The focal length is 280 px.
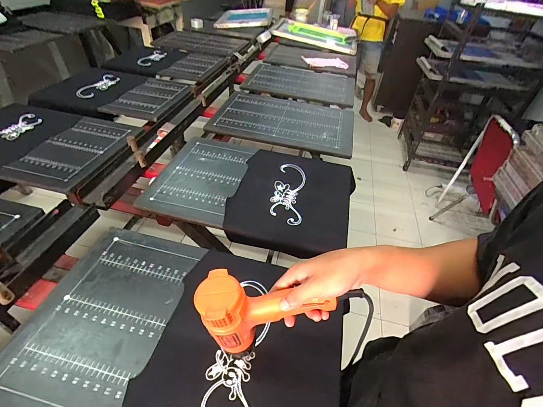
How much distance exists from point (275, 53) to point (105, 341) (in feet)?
7.397

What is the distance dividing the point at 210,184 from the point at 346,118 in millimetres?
763

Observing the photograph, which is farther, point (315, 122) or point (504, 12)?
point (504, 12)

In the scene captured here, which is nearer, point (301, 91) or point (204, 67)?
point (301, 91)

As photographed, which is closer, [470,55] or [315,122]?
[315,122]

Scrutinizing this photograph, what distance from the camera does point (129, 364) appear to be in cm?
49.8

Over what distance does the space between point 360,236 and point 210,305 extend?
1903 mm

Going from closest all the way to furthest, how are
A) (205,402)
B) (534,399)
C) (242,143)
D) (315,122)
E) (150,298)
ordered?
(534,399)
(205,402)
(150,298)
(242,143)
(315,122)

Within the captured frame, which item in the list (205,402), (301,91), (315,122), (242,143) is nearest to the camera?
(205,402)

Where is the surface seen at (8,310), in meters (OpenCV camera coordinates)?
(-0.506, 0.206, 0.539)

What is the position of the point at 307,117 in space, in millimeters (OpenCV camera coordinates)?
(172, -408, 1326)

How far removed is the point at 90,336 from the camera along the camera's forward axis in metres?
0.529

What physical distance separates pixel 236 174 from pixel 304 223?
0.969 feet

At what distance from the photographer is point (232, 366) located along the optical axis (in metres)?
0.506

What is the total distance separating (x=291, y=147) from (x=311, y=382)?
33.08 inches

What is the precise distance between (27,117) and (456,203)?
8.623 ft

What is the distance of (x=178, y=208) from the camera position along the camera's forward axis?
80.5cm

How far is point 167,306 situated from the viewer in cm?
58.3

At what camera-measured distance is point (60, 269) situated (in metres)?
0.751

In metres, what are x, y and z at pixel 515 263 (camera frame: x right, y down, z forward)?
(0.218, 0.053, 0.250)

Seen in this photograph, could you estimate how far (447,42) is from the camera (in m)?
2.208

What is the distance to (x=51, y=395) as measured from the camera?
45.9 centimetres

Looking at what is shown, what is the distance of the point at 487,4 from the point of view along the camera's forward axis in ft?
6.106
